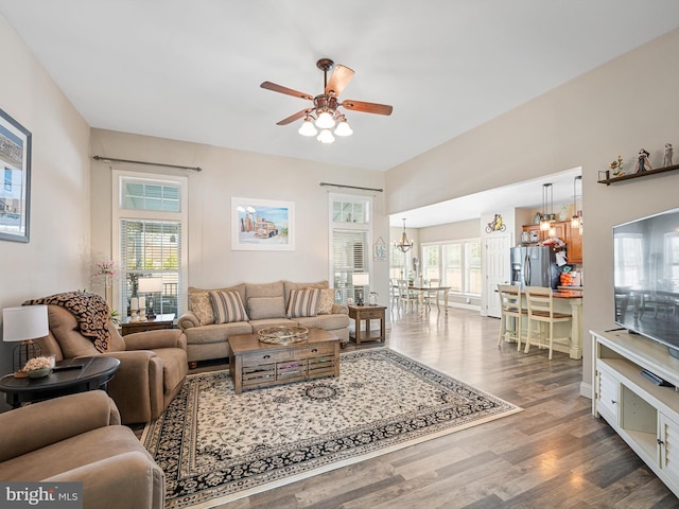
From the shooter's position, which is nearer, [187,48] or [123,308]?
[187,48]

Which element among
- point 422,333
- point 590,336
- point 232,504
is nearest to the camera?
point 232,504

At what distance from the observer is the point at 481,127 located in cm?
426

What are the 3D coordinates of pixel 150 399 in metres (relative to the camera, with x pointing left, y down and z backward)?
(1.55, 1.19, -2.60)

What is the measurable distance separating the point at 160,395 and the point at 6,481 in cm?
142

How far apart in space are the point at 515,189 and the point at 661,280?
139 inches

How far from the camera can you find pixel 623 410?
2270 mm

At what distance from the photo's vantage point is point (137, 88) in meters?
3.36

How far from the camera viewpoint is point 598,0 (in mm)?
2234

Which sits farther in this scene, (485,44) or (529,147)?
(529,147)

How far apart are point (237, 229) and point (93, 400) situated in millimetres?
3593

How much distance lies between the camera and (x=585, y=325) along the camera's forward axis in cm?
317

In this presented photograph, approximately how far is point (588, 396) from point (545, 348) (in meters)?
1.95

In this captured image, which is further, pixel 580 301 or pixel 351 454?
pixel 580 301

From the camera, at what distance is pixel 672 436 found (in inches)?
69.2

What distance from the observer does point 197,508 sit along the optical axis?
5.62ft

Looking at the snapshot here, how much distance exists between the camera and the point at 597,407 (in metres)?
2.66

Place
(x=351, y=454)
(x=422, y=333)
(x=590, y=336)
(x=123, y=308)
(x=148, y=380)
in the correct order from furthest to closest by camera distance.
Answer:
(x=422, y=333), (x=123, y=308), (x=590, y=336), (x=148, y=380), (x=351, y=454)

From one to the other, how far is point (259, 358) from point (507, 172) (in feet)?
12.0

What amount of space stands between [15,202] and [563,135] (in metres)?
5.02

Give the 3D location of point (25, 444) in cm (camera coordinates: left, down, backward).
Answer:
(147, 89, -149)

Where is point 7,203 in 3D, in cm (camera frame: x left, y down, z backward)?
(248, -39, -238)

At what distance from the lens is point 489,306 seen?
7715 millimetres
